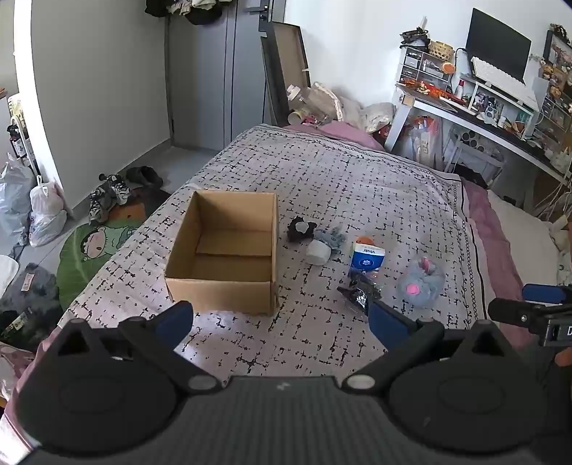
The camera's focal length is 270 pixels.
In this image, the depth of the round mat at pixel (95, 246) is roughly 101.8 cm.
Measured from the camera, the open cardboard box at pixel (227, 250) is 48.8 cm away.
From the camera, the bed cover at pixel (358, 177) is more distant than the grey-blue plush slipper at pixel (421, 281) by 33.7 cm.
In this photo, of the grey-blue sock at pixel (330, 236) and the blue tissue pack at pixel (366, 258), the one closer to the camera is the blue tissue pack.
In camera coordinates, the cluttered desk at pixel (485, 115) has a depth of 78.3 cm.
